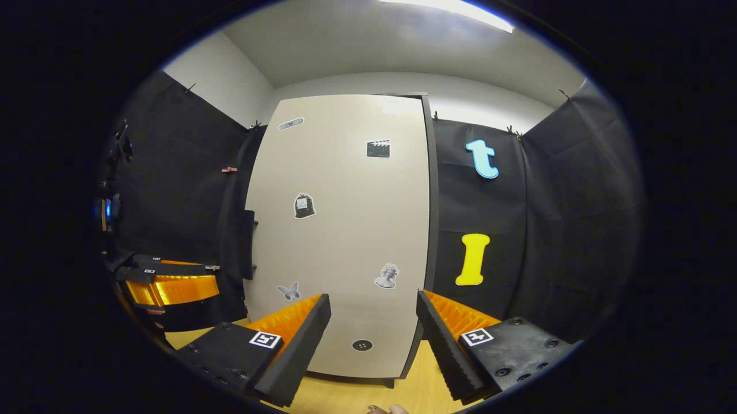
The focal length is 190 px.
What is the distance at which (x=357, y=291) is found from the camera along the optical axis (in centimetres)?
29.0

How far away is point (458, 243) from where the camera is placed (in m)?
0.772

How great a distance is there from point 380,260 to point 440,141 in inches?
33.46

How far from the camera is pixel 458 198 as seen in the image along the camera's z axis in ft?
2.635

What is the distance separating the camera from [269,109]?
1.142 m

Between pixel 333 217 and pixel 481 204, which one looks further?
pixel 481 204

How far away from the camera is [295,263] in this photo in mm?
311

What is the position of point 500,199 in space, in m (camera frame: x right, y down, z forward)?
(0.646, -0.070, 0.751)

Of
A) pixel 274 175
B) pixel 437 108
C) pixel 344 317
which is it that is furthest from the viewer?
pixel 437 108

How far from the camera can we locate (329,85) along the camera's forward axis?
1.151m

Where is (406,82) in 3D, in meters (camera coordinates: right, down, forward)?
(0.281, -1.110, 1.057)

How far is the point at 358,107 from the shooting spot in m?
0.349

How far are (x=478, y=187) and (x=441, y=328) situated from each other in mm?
885

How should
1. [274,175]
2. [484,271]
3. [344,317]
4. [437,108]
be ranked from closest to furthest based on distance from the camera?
[344,317], [274,175], [484,271], [437,108]

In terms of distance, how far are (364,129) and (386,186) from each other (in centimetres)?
14.5

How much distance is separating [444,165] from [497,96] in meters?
1.059

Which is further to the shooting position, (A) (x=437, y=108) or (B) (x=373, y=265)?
(A) (x=437, y=108)

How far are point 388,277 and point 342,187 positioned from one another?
0.193 meters

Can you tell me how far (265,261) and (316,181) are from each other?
21.3cm

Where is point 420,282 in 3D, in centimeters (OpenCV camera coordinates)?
(8.2, 13.1, 27.2)

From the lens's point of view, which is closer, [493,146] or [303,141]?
[303,141]

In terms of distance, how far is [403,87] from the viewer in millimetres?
1045

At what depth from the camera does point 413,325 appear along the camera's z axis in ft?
0.873
